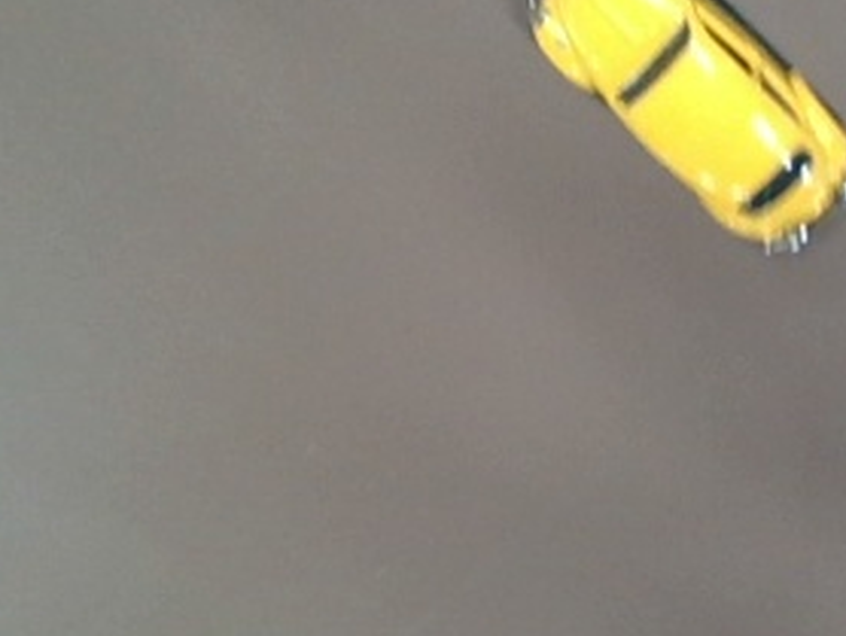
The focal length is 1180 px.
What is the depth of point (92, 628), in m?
0.495
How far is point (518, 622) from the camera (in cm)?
46.5
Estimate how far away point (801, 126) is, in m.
0.337
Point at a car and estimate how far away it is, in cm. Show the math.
Pixel: (625, 13)
Opposite edges: (639, 139), (751, 27)
Size in the image = sqrt((751 - 639)^2 + (139 - 27)^2) = 158 px
True size ≈ 4.6 cm
Depth = focal length * true size / size in the image = 1180 * 4.6 / 158 = 34.4 cm
